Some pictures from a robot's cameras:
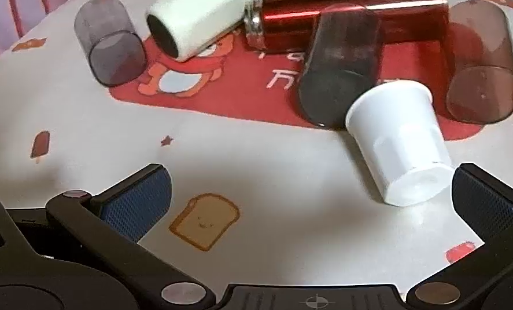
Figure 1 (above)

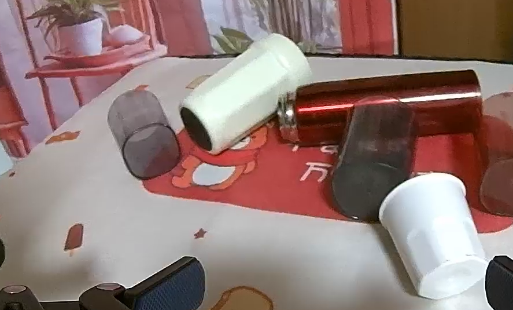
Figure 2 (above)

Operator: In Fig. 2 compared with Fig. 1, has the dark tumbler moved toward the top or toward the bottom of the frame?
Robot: toward the bottom
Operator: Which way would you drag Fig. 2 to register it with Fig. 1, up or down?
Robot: up
